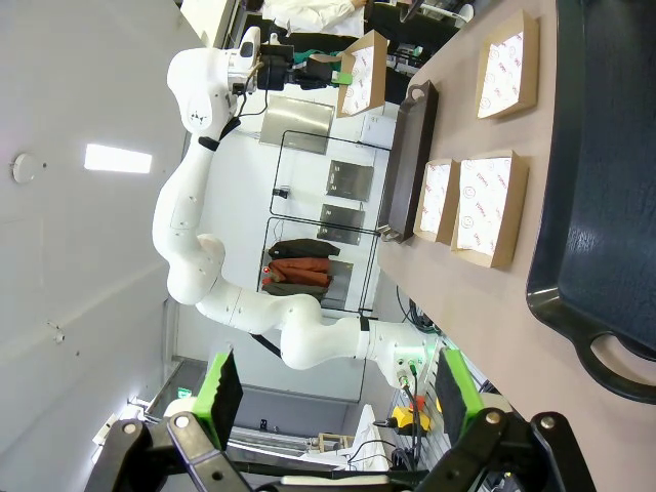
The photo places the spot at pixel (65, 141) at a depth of 1.84 m.
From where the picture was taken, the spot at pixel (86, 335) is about 2.39 m away.
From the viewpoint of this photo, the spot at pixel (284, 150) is 4.28 m away.
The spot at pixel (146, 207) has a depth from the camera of 3.22 m.
